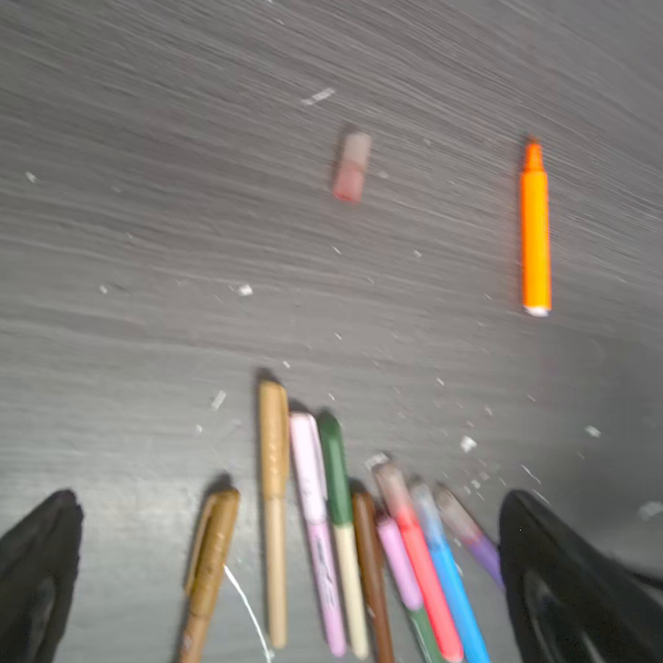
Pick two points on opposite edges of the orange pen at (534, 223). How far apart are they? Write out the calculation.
Actual size ≈ 12.4 cm
Opposite edges: (533, 139), (537, 316)
Apparent size = √((537 − 533)² + (316 − 139)²) = 177 px
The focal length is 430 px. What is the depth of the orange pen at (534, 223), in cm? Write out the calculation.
Distance = focal length × actual size ÷ apparent size = 430 × 12.4 ÷ 177 = 30.1 cm
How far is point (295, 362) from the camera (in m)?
0.254
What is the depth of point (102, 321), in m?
0.214
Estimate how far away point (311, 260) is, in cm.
25.8
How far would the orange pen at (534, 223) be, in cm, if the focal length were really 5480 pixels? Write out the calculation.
Distance = focal length × actual size ÷ apparent size = 5480 × 12.4 ÷ 177 = 383.9 cm
